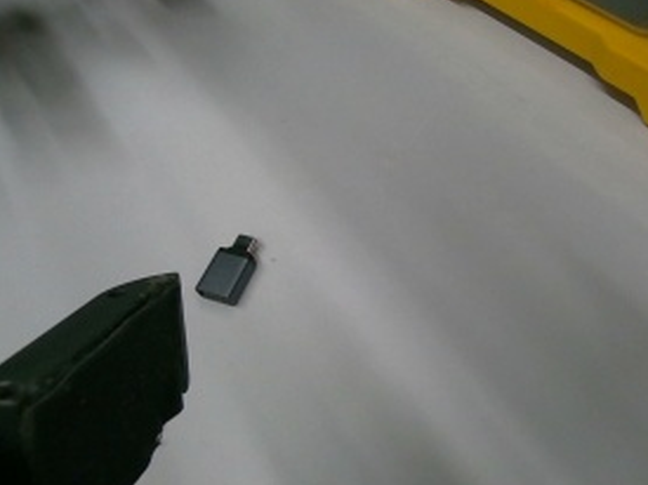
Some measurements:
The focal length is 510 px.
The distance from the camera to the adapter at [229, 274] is 7.3 inches.
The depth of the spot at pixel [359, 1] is 11.1 inches.
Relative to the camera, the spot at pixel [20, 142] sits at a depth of 10.2 inches.
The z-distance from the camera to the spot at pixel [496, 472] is 5.4 inches.
